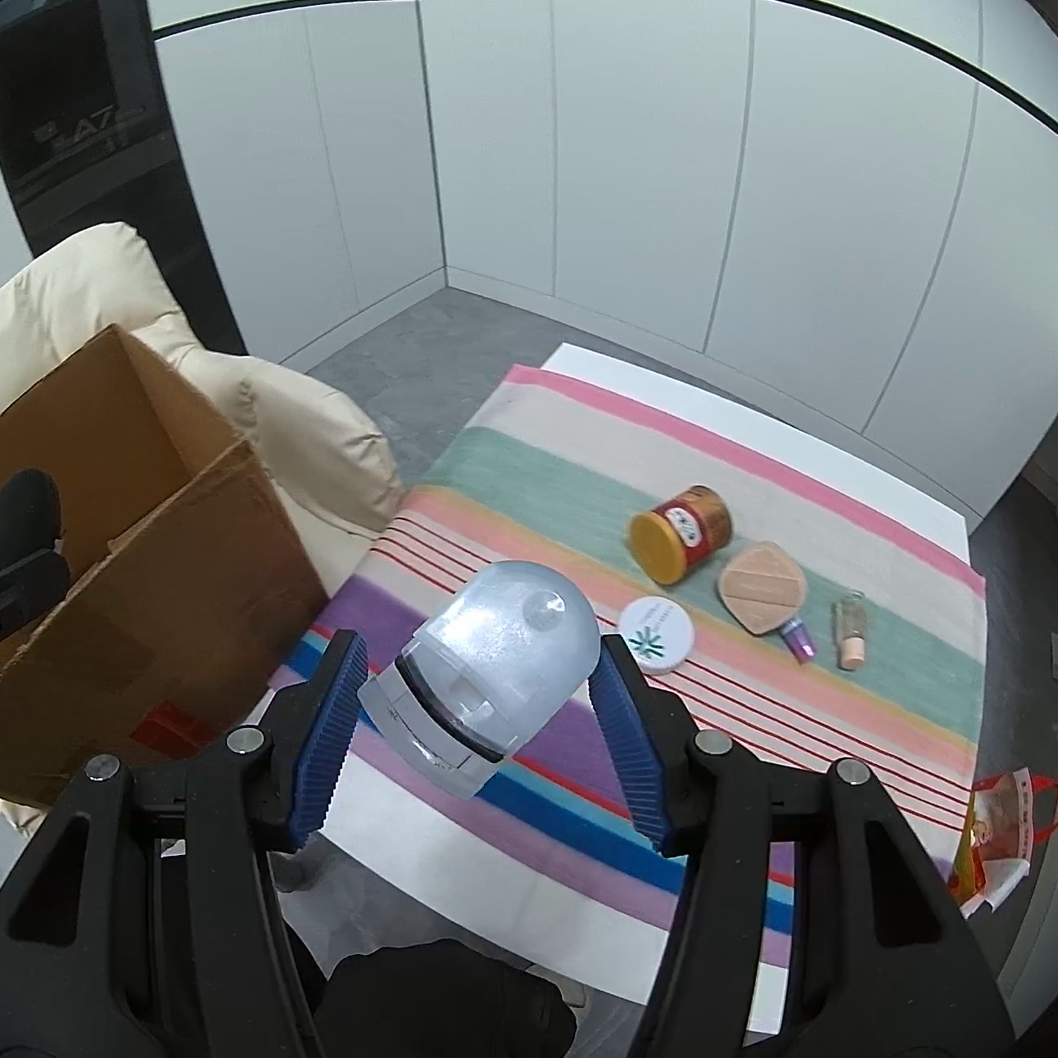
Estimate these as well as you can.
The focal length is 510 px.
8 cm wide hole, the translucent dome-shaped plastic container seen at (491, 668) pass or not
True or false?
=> True.
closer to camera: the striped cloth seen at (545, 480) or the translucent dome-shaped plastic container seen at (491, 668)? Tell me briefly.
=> Going with the translucent dome-shaped plastic container.
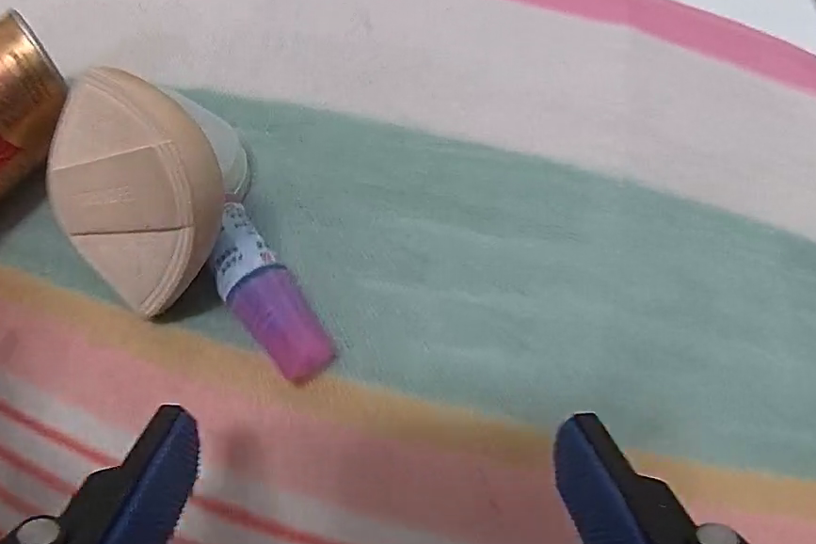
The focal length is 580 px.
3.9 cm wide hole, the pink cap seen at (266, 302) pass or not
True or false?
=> True.
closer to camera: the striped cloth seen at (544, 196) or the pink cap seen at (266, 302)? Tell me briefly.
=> Going with the pink cap.
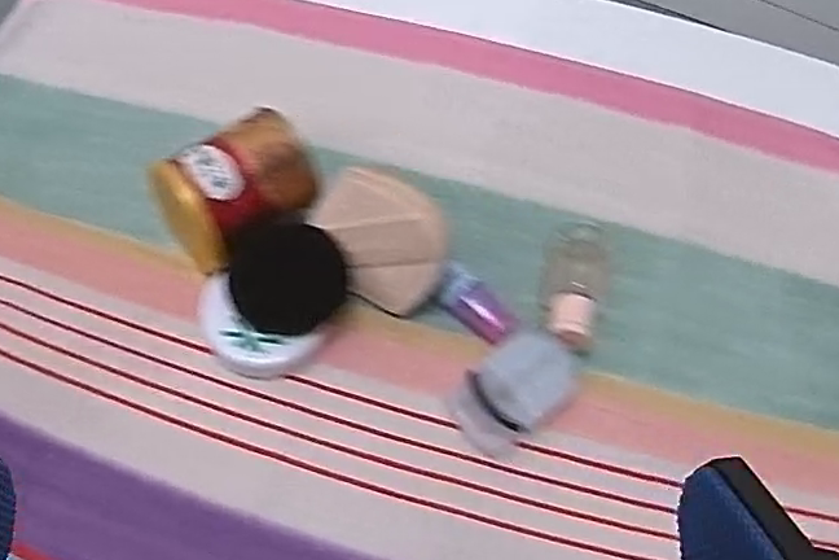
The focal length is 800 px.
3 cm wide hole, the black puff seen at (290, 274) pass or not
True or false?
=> False.
